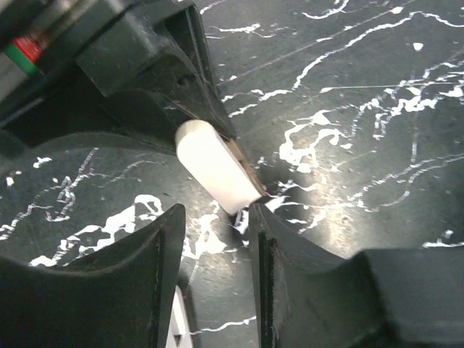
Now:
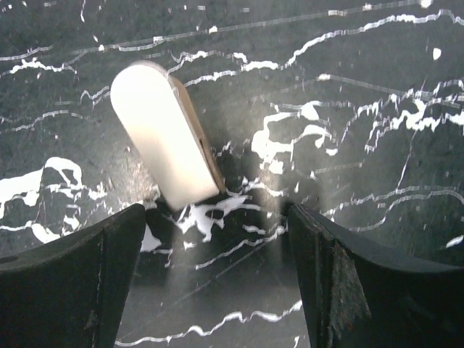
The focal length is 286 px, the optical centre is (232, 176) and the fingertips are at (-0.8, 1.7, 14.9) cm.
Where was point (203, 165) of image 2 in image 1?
[245, 178]
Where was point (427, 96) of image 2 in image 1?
[419, 83]
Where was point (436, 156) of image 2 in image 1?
[442, 129]
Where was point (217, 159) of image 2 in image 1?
[256, 172]
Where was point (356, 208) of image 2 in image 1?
[379, 188]
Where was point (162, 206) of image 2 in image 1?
[222, 216]
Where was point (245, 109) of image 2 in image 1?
[269, 129]
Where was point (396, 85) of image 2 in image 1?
[388, 81]
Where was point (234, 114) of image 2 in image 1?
[262, 135]
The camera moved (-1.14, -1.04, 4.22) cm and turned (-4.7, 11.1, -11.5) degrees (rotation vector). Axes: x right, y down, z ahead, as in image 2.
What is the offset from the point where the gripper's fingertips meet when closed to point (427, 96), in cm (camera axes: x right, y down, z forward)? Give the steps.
In image 1: (419, 83)
Lens distortion: small
Without the rotation = (419, 83) rotated by (4.7, -11.1, 11.5) degrees = (367, 99)
Parallax in x = 367 - 427 = -60 px
Pixels from centre = 367 - 232 = 135 px
Depth = (focal length · move right - pixels from centre · move ahead) / parallax = (286 · (-1.14) - 135 · 4.22) / (-60) = (-326.04 - 569.7) / (-60) = -895.74 / (-60) = 14.9 cm
Right of the camera = (x - centre x) · depth / focal length = (427 - 232) · 14.9 / 286 = 10.2 cm
Down from the camera = (y - centre y) · depth / focal length = (96 - 176) · 14.9 / 286 = -4.2 cm
From the fingertips = (right, down, depth) - fingertips = (10.2, -4.2, 14.9) - (-0.8, 1.7, 14.9) = (11.0, -5.9, 0.0) cm
Would closing now pinch that exact spot? no
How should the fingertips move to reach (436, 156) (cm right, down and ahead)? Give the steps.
In image 1: (442, 129)
Lens distortion: small
Without the rotation = (442, 129) rotated by (4.7, -11.1, 11.5) degrees = (375, 145)
Parallax in x = 375 - 436 = -61 px
Pixels from centre = 375 - 232 = 143 px
Depth = (focal length · move right - pixels from centre · move ahead) / parallax = (286 · (-1.14) - 143 · 4.22) / (-61) = (-326.04 - 603.46) / (-61) = -929.5 / (-61) = 15.2 cm
Right of the camera ≈ 11.0 cm
Down from the camera ≈ -1.1 cm
From the fingertips = (right, down, depth) - fingertips = (11.0, -1.1, 15.2) - (-0.8, 1.7, 14.9) = (11.8, -2.8, 0.3) cm
Would closing now pinch that exact spot? no
